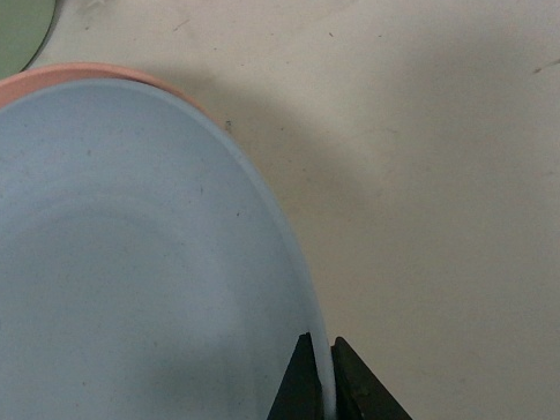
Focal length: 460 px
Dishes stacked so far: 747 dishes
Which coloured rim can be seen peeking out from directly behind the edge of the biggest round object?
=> A pink-orange rim peeks out from behind its upper edge.
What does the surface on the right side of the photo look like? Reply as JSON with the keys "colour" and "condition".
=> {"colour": "off-white", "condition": "marked with small specks"}
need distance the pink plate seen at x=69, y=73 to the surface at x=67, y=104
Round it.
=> Approximately 0.02 m
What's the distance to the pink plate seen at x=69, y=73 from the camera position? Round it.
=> Approximately 0.17 m
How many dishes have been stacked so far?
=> So far, 747 dishes have been stacked.
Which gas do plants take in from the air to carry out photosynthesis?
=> Plants take in carbon dioxide for photosynthesis.
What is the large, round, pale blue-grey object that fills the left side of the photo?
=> A plate
